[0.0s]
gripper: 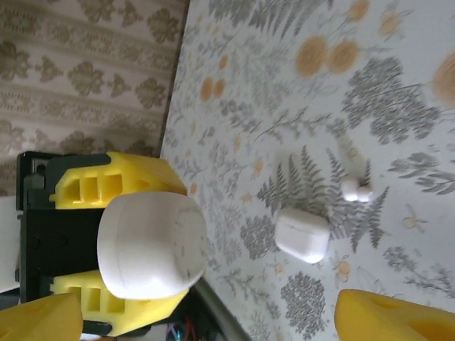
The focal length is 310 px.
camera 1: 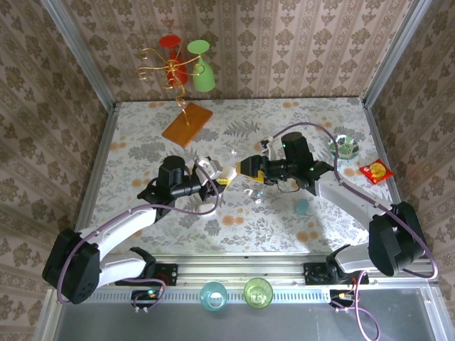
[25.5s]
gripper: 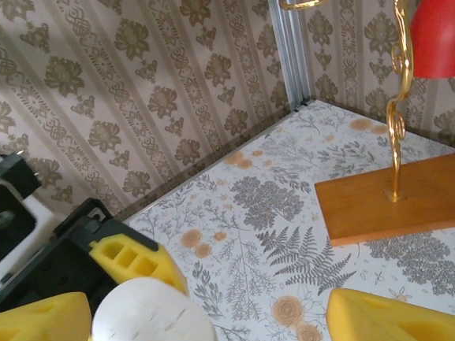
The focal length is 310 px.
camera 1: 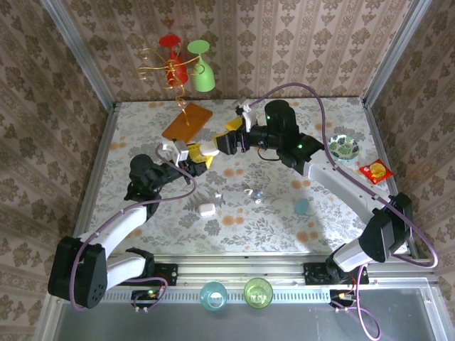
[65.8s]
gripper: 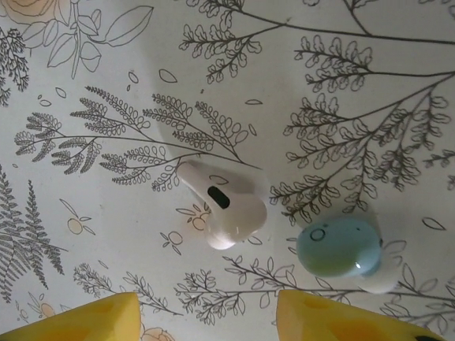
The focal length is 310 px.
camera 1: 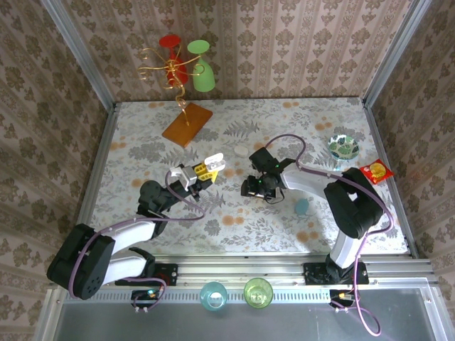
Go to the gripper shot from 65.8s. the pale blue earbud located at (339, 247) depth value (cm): 8.3
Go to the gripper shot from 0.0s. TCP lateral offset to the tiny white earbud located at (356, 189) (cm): 12.4 to the right
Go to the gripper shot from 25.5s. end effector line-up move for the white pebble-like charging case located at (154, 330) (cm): 2.2 to the left; 3.4 down
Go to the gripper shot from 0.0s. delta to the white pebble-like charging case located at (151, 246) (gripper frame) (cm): 1.9 to the left; 1.0 up; 1.7 forward
